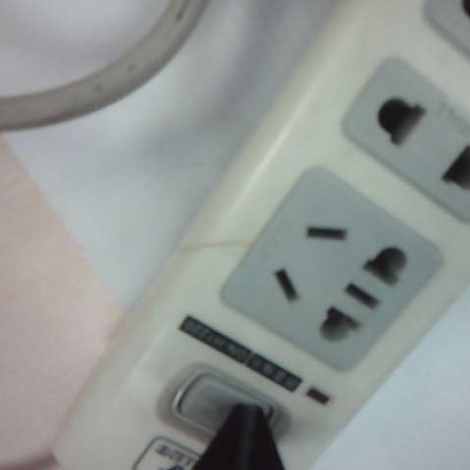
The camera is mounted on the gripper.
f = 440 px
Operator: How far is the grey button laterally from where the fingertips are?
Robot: Maybe 10 millimeters to the left.
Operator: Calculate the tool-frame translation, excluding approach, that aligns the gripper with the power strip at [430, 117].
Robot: It's 34 millimeters to the right and 59 millimeters up.
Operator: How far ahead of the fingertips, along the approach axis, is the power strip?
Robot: Estimated 17 millimeters.
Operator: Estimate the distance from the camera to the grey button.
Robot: About 98 millimeters from the camera.
